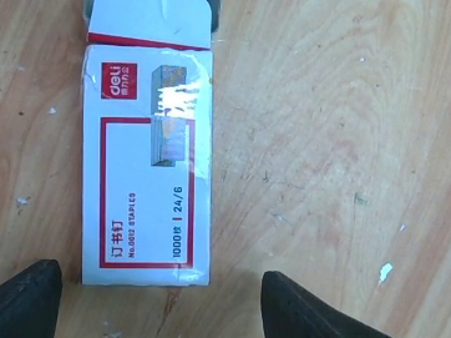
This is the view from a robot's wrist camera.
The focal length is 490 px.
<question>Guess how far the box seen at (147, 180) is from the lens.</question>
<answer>about 13.9 centimeters</answer>
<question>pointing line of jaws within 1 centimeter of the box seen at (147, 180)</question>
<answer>nope</answer>
